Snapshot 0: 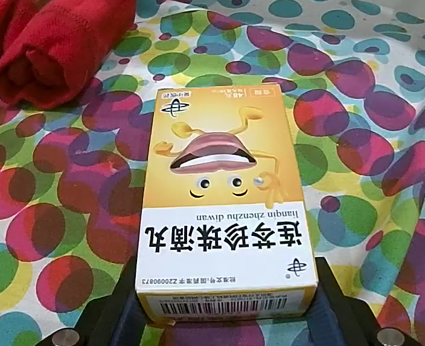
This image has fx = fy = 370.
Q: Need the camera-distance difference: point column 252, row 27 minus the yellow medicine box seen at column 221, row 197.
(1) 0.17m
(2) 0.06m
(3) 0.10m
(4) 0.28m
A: (3)
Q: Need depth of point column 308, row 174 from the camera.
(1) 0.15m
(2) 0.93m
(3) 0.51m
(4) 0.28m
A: (1)
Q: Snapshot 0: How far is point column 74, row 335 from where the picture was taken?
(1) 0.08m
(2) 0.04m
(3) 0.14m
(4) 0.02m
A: (1)
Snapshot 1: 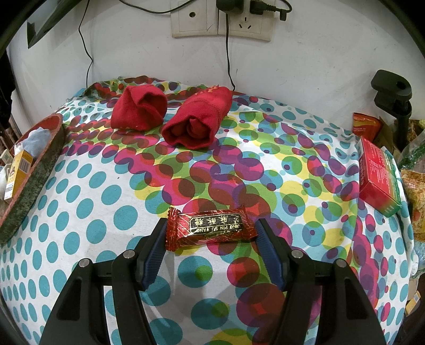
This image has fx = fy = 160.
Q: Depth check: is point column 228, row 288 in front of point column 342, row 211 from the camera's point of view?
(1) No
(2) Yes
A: (2)
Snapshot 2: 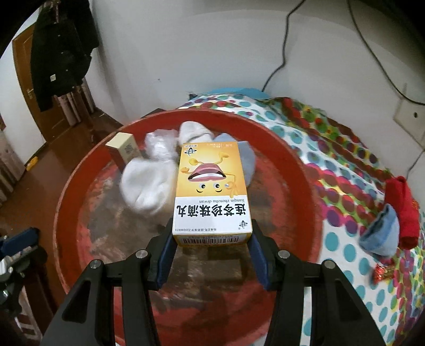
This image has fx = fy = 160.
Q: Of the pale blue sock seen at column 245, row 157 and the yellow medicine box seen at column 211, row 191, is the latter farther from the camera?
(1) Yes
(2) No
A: (2)
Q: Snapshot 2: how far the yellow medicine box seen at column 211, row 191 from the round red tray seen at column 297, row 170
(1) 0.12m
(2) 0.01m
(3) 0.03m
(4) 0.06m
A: (1)
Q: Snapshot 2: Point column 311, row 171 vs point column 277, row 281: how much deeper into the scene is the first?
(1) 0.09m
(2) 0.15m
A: (2)
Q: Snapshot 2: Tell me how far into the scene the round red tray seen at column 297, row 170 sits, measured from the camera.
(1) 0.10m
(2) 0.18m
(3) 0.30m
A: (2)
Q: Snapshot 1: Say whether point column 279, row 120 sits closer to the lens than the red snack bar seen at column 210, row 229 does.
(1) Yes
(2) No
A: (2)
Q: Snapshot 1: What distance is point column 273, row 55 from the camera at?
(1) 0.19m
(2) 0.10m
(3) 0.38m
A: (1)
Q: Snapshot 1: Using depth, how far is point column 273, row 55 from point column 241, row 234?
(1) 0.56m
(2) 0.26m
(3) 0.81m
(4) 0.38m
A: (2)
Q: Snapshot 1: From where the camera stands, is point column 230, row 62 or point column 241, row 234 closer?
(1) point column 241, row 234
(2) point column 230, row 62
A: (1)
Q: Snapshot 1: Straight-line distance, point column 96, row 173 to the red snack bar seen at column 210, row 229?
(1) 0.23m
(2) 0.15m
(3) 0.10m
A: (2)
